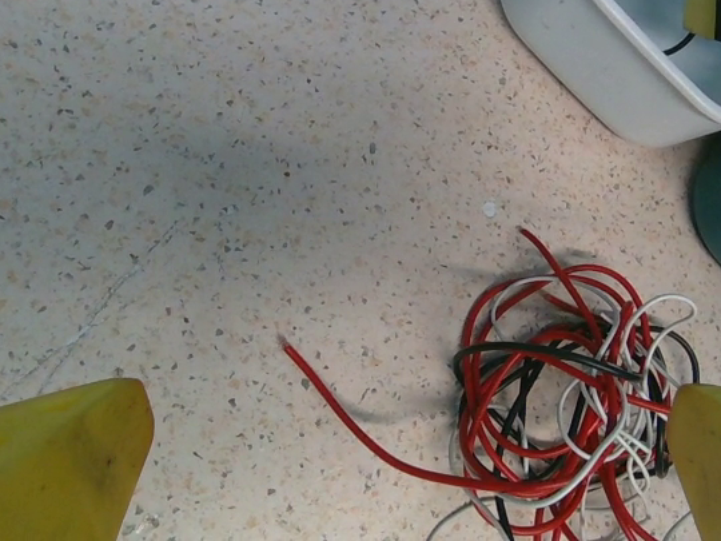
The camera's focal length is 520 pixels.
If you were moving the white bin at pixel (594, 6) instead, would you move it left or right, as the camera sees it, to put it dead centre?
left
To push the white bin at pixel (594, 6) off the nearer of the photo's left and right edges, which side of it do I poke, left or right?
left
